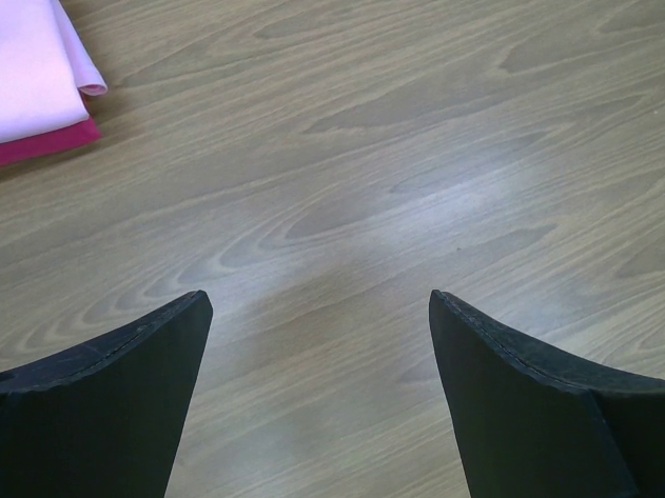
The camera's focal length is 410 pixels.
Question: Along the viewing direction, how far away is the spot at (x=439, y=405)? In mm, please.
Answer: 336 millimetres

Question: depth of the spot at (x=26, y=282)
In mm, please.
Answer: 313 millimetres

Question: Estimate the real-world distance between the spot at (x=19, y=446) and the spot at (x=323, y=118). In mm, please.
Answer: 324 millimetres

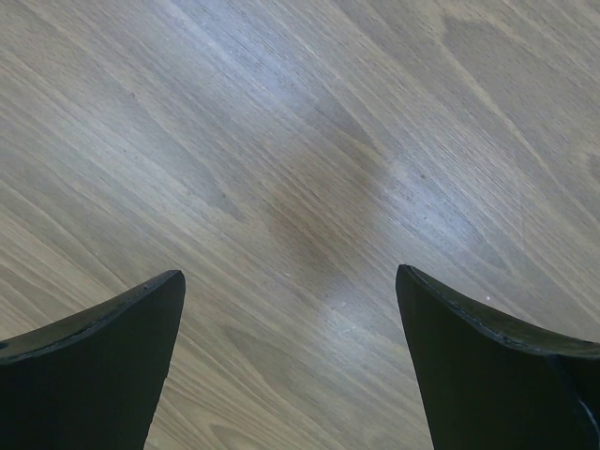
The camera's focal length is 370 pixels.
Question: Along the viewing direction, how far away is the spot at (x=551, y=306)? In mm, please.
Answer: 217 millimetres

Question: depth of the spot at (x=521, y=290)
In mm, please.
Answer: 216 millimetres

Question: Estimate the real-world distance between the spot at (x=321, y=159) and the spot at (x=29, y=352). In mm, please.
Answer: 163 millimetres

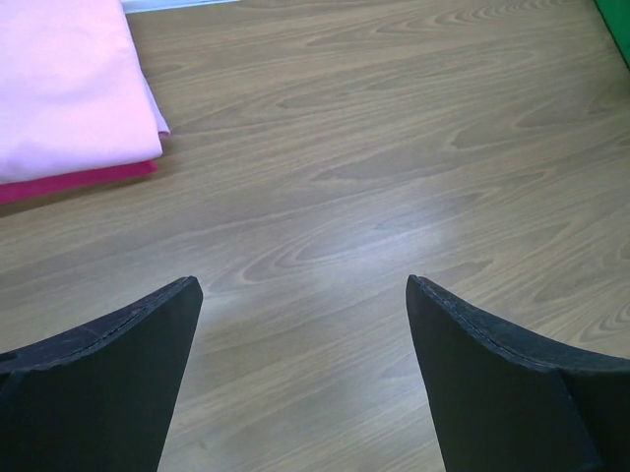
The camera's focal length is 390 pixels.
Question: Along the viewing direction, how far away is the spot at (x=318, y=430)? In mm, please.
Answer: 369 millimetres

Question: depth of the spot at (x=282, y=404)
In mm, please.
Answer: 366 millimetres

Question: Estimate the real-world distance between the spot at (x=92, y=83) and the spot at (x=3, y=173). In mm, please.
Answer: 99 millimetres

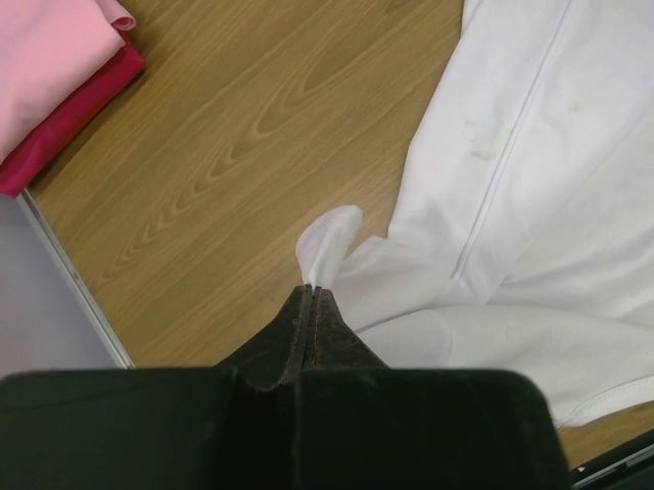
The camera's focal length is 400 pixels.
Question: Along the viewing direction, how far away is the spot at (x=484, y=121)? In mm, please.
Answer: 321 millimetres

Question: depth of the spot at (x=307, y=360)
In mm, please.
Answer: 82 millimetres

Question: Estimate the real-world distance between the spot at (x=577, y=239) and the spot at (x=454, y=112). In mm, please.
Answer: 139 millimetres

